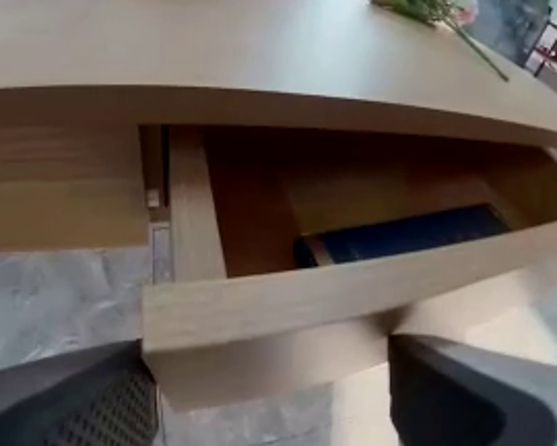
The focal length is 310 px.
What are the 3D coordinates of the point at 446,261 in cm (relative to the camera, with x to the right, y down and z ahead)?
(5.2, 1.3, 9.0)

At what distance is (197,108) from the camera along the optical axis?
99mm

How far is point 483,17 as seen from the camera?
5.570ft

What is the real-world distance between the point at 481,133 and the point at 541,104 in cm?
15.0

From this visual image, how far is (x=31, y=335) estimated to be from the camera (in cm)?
39.6

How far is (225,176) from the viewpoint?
211mm

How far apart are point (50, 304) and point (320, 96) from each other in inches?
21.07

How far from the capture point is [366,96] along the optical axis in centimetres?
11.9

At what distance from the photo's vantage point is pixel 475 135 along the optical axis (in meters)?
0.149

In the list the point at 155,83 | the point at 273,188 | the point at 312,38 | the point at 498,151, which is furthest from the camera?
the point at 498,151

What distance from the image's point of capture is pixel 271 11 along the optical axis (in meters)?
0.193

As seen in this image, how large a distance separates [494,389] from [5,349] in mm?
572

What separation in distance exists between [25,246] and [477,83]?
32.7 cm

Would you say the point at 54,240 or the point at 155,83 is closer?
the point at 155,83

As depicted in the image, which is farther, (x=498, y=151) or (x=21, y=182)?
(x=498, y=151)

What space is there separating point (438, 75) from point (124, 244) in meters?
0.232

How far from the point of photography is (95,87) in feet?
0.275

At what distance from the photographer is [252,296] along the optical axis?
8.1 cm

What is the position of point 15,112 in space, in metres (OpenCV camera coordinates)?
(-0.086, -0.034, 0.079)

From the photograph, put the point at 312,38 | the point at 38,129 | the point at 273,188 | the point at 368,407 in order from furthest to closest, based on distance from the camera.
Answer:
1. the point at 368,407
2. the point at 273,188
3. the point at 312,38
4. the point at 38,129

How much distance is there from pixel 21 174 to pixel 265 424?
0.435 m

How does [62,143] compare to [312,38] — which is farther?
[312,38]

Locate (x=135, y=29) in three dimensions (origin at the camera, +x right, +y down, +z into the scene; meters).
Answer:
(-0.067, -0.089, 0.121)
